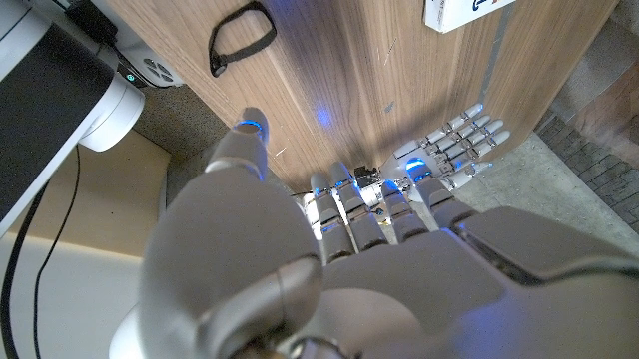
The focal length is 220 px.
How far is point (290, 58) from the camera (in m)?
0.301
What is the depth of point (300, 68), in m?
0.316
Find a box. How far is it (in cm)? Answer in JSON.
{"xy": [449, 14], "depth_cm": 28.2}
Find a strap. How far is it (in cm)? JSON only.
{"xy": [221, 60], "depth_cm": 27.0}
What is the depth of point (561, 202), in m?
0.675
